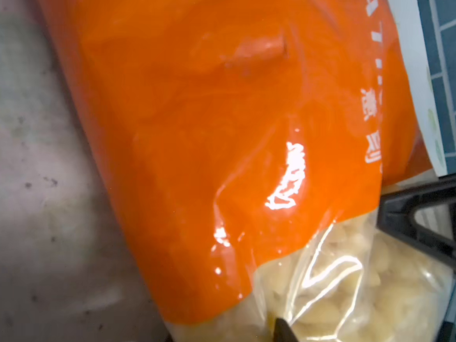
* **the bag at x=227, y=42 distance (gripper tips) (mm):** 88
